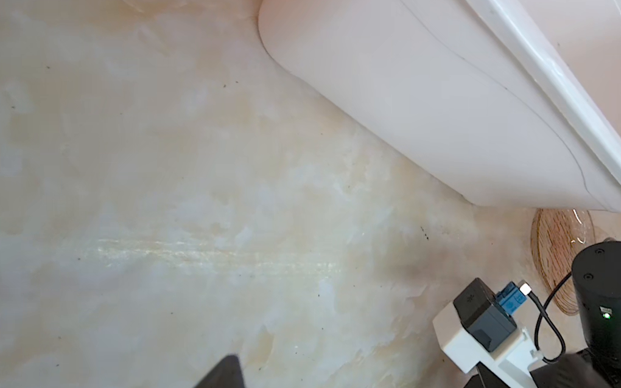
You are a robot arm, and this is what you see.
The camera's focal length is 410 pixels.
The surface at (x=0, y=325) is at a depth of 0.222 meters.
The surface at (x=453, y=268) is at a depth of 0.373 meters.
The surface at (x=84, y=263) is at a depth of 0.236 meters.
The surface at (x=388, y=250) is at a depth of 0.335 meters.
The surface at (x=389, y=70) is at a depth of 0.227 meters.
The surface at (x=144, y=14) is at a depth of 0.251 meters.
